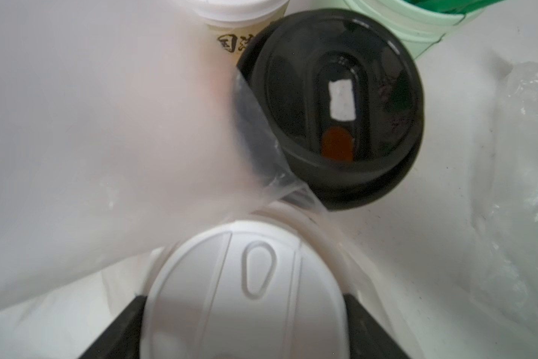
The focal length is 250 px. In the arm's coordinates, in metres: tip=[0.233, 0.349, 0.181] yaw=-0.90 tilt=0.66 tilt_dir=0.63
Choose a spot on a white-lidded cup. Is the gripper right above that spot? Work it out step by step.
White-lidded cup: pixel (248, 265)
Where the gripper would land: (245, 308)
Gap right in the image ≈ -0.001 m
Gap up in the image ≈ 0.017 m
Image right, in the arm's axes = (cos(yaw), sin(yaw)) = (cos(-0.90), sin(-0.90)) = (0.622, -0.783)
Image up, in the arm's axes = (-sin(yaw), cos(yaw)) = (0.783, 0.622)
Move = gap right × image right + gap up × image up = -0.001 × (0.622, -0.783) + 0.017 × (0.783, 0.622) = (0.013, 0.011) m
New position = tip + move = (0.233, 0.349) + (0.013, 0.011) = (0.246, 0.360) m
Length of the move = √(0.013² + 0.011²) = 0.017 m
Lined up (within 0.02 m)? 0.017 < 0.02, so yes
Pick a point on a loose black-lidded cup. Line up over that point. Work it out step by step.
Loose black-lidded cup: pixel (331, 108)
Where the gripper would land: (245, 308)
Gap right in the image ≈ 0.034 m
Gap up in the image ≈ 0.073 m
Image right, in the arm's axes = (cos(yaw), sin(yaw)) = (cos(-0.90), sin(-0.90)) = (0.622, -0.783)
Image up, in the arm's axes = (-sin(yaw), cos(yaw)) = (0.783, 0.622)
Move = gap right × image right + gap up × image up = 0.034 × (0.622, -0.783) + 0.073 × (0.783, 0.622) = (0.078, 0.019) m
New position = tip + move = (0.233, 0.349) + (0.078, 0.019) = (0.311, 0.368) m
Length of the move = √(0.078² + 0.019²) = 0.080 m
Lined up already (within 0.02 m)? 0.080 ≥ 0.02, so no
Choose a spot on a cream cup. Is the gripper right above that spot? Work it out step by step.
Cream cup: pixel (229, 42)
Where the gripper would land: (245, 308)
Gap right in the image ≈ -0.010 m
Gap up in the image ≈ 0.128 m
Image right, in the arm's axes = (cos(yaw), sin(yaw)) = (cos(-0.90), sin(-0.90)) = (0.622, -0.783)
Image up, in the arm's axes = (-sin(yaw), cos(yaw)) = (0.783, 0.622)
Move = gap right × image right + gap up × image up = -0.010 × (0.622, -0.783) + 0.128 × (0.783, 0.622) = (0.094, 0.087) m
New position = tip + move = (0.233, 0.349) + (0.094, 0.087) = (0.327, 0.436) m
Length of the move = √(0.094² + 0.087²) = 0.128 m
Lined up (within 0.02 m)? 0.128 ≥ 0.02, so no
